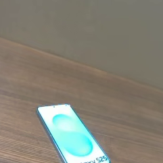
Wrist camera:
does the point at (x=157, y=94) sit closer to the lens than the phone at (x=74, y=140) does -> No
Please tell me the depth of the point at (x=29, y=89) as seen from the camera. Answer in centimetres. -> About 43.6 cm from the camera.
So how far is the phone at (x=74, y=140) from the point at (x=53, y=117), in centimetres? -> roughly 5.7 cm
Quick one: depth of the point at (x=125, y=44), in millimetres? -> Close to 601 mm.
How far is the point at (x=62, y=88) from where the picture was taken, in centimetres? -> I'd estimate 48.2 cm.
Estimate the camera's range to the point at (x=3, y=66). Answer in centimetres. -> That's 47.8 cm.
